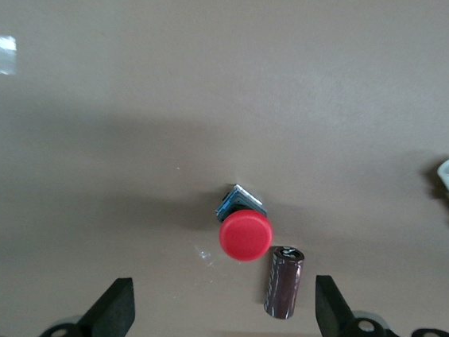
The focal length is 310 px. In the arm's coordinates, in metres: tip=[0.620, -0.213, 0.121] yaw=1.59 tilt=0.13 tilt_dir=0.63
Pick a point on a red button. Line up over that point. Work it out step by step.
Red button: at (245, 235)
Going straight down, the gripper lands at: (225, 242)
Offset right in the image: about 0.014 m
Offset up in the image: about 0.004 m
Image right, in the arm's axes = (cos(yaw), sin(yaw)) = (cos(1.59), sin(1.59)) = (-0.019, 1.000)
Image up, in the arm's axes = (-sin(yaw), cos(yaw)) = (-1.000, -0.019)
Move = offset right * image right + offset up * image up = 0.014 * (-0.019, 1.000) + 0.004 * (-1.000, -0.019) = (-0.004, 0.014) m
New position = tip + move = (0.620, -0.213) + (-0.004, 0.014) = (0.616, -0.199) m
Length of the move = sqrt((-0.004)^2 + 0.014^2) = 0.015 m
Lined up before moving (within 0.02 m)? 0.015 < 0.02, so yes
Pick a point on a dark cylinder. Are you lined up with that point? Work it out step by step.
Dark cylinder: at (284, 280)
Going straight down, the gripper lands at: (225, 242)
Offset right in the image: about 0.052 m
Offset up in the image: about -0.065 m
Image right, in the arm's axes = (cos(yaw), sin(yaw)) = (cos(1.59), sin(1.59)) = (-0.019, 1.000)
Image up, in the arm's axes = (-sin(yaw), cos(yaw)) = (-1.000, -0.019)
Move = offset right * image right + offset up * image up = 0.052 * (-0.019, 1.000) + (-0.065) * (-1.000, -0.019) = (0.064, 0.053) m
New position = tip + move = (0.620, -0.213) + (0.064, 0.053) = (0.684, -0.160) m
Length of the move = sqrt(0.064^2 + 0.053^2) = 0.083 m
Lined up (within 0.02 m)? 0.083 >= 0.02, so no
